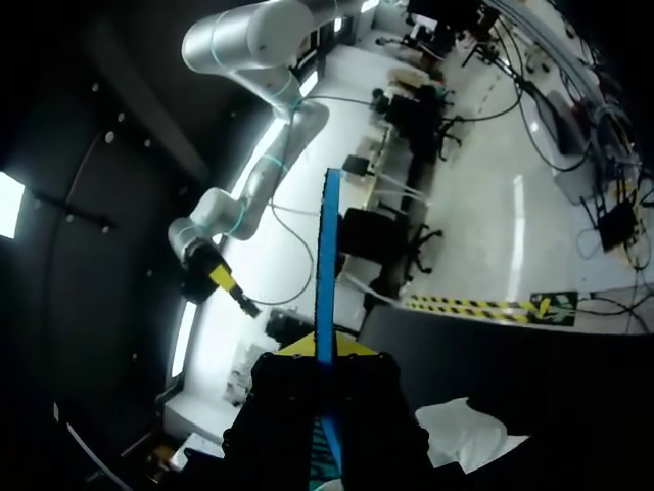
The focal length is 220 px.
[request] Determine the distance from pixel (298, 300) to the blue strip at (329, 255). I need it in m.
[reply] 2.91
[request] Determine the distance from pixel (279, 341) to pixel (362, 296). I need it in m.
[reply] 1.29
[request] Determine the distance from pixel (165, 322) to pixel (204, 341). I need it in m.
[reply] 0.74
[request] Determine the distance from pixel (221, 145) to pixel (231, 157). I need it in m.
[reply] 0.34
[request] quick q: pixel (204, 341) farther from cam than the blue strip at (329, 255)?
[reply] yes
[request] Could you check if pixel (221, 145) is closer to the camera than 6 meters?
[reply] yes
